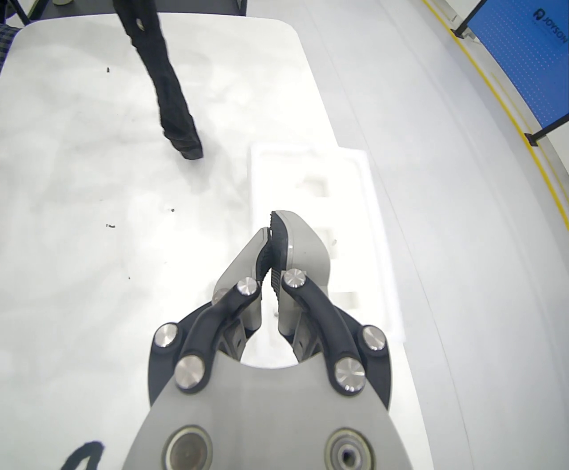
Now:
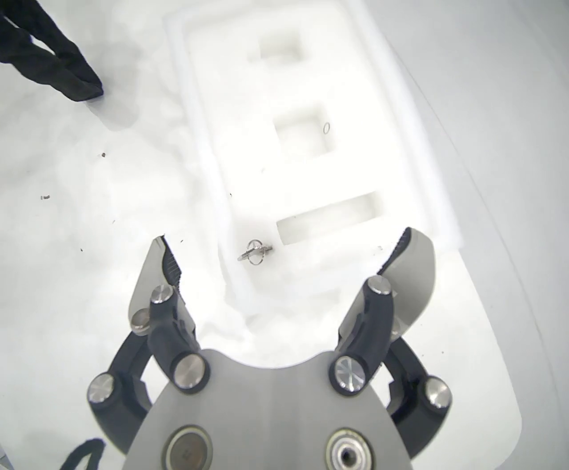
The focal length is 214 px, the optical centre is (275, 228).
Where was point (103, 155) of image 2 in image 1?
[172, 210]
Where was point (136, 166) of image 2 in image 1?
[195, 226]
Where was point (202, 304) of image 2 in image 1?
hidden
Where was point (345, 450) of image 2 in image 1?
on the gripper
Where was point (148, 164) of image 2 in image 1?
[205, 227]
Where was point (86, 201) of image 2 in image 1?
[147, 240]
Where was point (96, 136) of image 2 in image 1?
[171, 195]
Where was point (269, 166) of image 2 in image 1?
hidden
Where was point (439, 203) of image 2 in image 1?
[393, 309]
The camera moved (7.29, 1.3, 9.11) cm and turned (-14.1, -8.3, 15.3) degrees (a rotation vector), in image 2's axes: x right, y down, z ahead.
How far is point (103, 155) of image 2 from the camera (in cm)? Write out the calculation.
Same point in image 1: (172, 210)
Lens distortion: too large to triangulate
Depth by eye ≈ 23.0 cm
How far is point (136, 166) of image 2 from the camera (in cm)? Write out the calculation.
Same point in image 1: (195, 226)
Lens distortion: small
Corrected for the turn = (195, 226) rotated by (14.1, 8.3, -15.3) degrees = (223, 191)
Disparity in x = 223 − 136 = 87 px
Pixels from centre = 223 − 275 = -52 px
Depth = (focal length × move right − pixels from centre × move ahead) / disparity = (214 × 7.29 − (-52) × 9.11) / 87 = (1560.06 − (-473.72)) / 87 = 2033.78 / 87 = 23.4 cm
